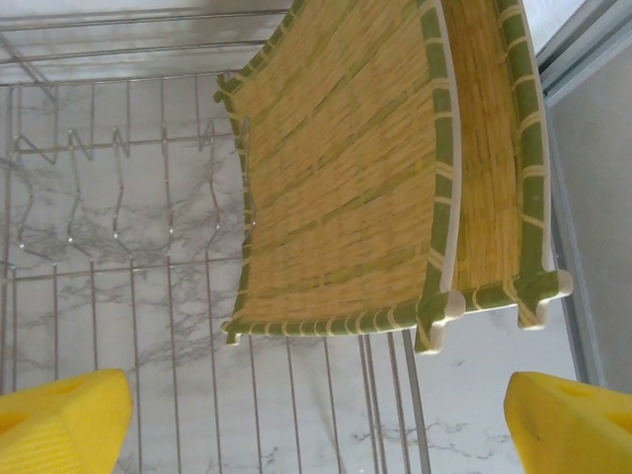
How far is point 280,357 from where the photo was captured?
0.33m

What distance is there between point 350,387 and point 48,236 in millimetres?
295

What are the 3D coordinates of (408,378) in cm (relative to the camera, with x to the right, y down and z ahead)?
(8.0, 11.9, 33.3)

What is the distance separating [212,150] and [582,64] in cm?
35.7

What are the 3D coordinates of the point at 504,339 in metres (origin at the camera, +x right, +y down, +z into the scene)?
(0.167, 0.088, 0.342)

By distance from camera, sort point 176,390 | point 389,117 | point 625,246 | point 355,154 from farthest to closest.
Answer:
point 625,246 > point 176,390 > point 355,154 > point 389,117

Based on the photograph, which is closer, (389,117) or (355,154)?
(389,117)

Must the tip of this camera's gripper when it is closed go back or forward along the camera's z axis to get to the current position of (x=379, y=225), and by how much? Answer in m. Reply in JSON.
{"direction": "forward", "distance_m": 0.081}

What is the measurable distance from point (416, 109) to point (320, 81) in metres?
0.09

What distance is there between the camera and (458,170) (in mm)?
133

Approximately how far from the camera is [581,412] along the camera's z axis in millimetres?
70

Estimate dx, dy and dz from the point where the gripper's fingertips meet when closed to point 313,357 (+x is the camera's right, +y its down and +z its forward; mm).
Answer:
(-3, 65, 239)

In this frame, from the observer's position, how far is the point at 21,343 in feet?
1.06

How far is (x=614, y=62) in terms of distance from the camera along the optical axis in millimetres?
340

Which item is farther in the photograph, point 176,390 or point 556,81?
point 556,81

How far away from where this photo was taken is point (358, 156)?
19.5cm

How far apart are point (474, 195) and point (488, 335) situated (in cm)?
22.0

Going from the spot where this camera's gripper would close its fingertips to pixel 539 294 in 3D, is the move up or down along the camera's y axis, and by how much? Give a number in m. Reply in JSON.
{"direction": "up", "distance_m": 0.018}

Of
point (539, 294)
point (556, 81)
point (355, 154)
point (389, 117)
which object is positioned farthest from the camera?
point (556, 81)

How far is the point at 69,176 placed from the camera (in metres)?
0.35

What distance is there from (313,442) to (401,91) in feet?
0.93

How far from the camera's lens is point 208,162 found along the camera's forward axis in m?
0.36

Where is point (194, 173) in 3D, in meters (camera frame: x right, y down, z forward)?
(-0.111, -0.061, 0.355)

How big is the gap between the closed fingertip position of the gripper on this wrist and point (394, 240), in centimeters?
8.4

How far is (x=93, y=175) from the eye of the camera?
0.35m

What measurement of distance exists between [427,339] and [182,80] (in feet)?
1.14

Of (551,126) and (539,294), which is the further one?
(551,126)
